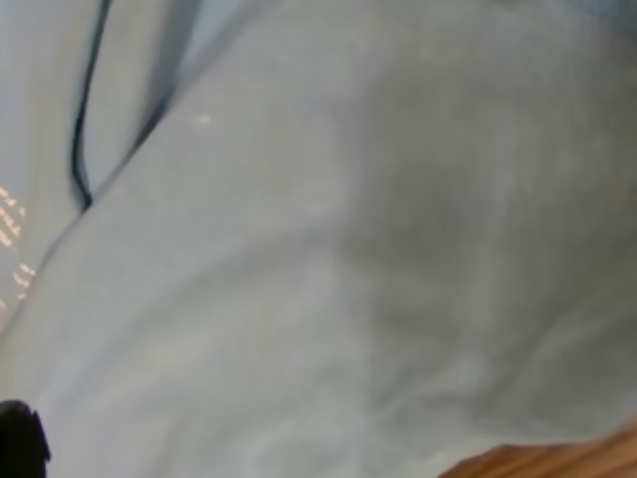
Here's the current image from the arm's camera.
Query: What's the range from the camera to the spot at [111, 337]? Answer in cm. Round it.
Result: 25cm.
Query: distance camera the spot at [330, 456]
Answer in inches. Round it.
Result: 9in.
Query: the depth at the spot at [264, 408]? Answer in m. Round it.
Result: 0.24m.
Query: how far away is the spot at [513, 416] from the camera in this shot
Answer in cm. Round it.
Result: 20cm.
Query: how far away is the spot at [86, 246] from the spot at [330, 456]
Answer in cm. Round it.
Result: 11cm.
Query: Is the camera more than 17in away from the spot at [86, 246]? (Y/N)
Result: N.
